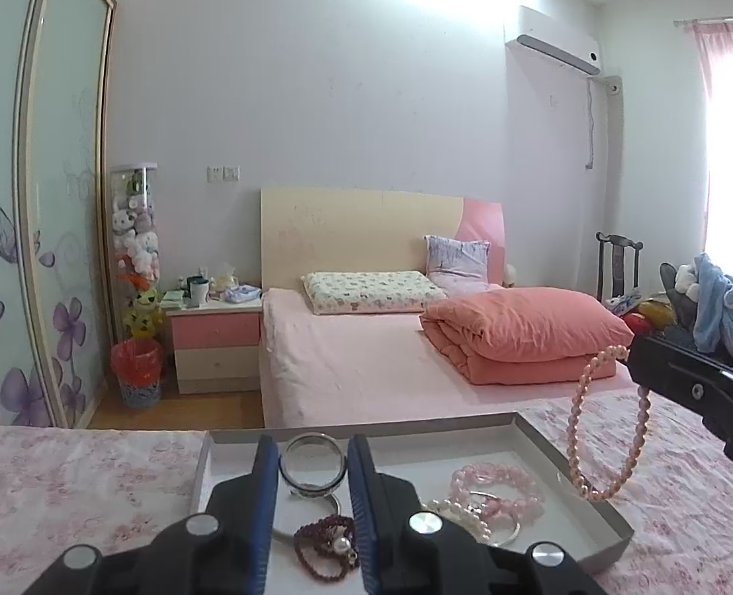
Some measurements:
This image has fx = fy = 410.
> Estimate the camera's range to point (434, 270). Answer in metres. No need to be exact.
2.3
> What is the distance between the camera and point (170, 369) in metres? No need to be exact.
1.9
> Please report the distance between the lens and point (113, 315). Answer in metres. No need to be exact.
1.9
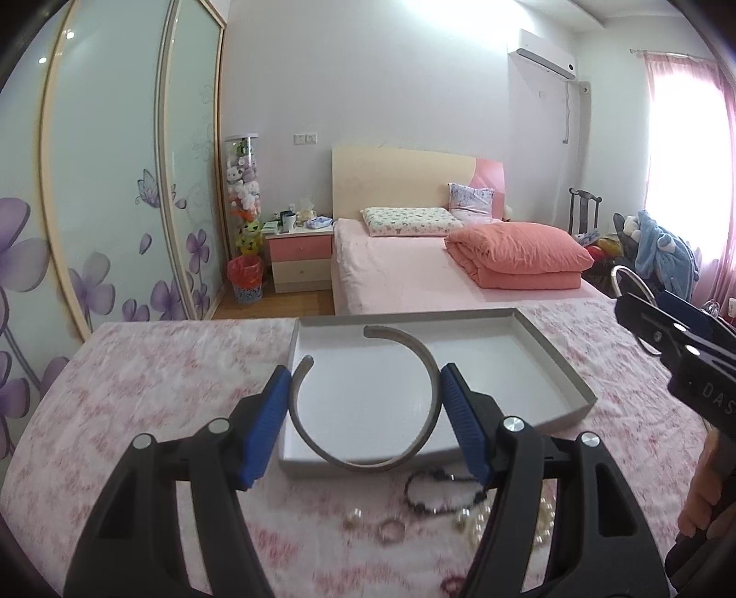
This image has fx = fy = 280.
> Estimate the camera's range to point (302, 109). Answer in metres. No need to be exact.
1.7
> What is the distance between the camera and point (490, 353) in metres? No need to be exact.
0.3
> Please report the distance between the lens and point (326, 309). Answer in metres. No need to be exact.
1.8
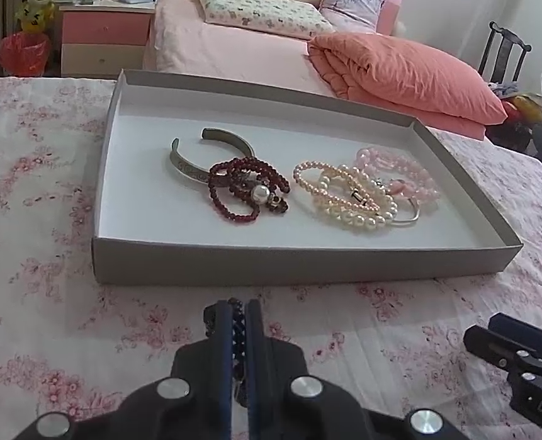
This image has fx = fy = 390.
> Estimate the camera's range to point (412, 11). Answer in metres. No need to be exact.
2.3
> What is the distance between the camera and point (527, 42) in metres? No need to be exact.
2.3
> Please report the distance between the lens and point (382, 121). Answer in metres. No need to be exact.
0.4
